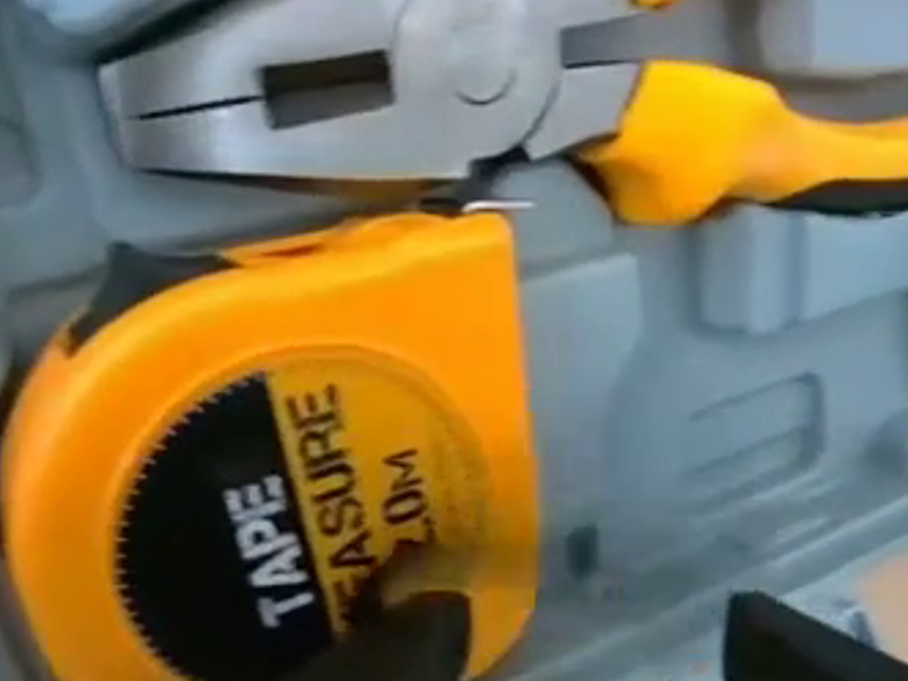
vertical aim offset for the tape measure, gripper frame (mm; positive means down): -29
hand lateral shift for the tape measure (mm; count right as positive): -35
